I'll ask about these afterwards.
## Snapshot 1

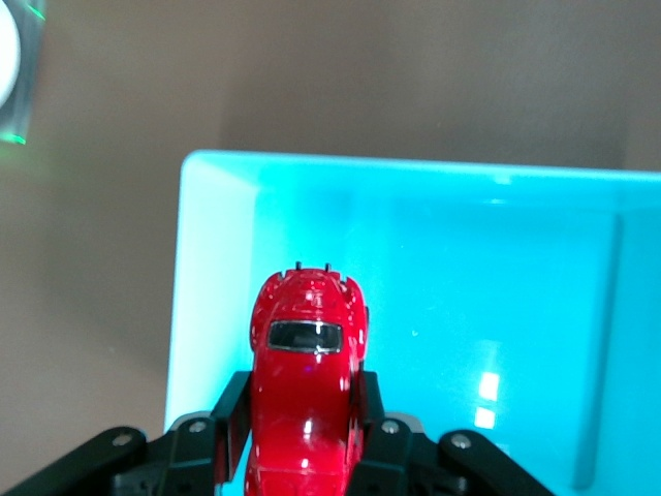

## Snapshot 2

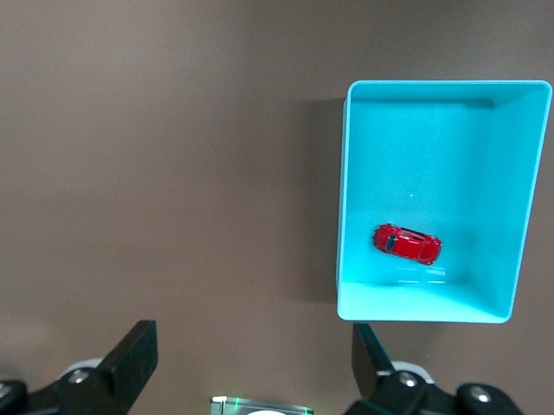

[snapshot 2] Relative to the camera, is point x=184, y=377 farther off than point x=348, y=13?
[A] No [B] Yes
B
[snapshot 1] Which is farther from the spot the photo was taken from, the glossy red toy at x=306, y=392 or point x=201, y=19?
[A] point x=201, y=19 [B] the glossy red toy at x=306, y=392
A
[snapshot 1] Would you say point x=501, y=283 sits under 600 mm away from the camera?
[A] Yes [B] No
A
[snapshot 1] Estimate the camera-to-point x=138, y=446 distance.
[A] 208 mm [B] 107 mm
B
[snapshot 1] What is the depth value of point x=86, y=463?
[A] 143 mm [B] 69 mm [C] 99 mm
C
